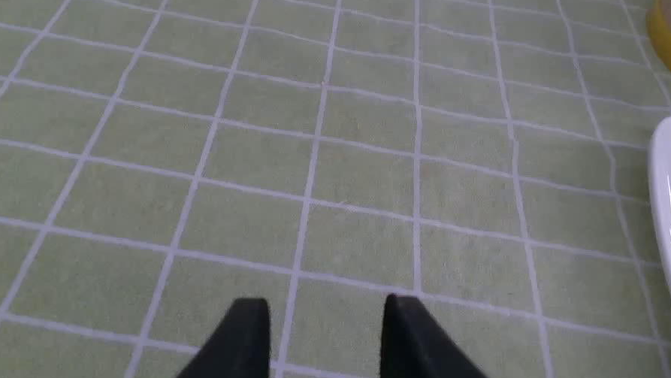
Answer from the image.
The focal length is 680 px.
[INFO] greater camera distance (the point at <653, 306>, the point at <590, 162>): The point at <590, 162>
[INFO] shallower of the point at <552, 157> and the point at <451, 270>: The point at <451, 270>
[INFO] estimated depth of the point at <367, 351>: 24.3 centimeters
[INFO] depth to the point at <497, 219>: 30.2 centimeters
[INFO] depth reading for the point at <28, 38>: 32.7 centimeters
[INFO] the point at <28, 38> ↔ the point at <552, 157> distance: 26.4 centimeters
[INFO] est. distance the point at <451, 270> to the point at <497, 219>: 3.9 centimeters
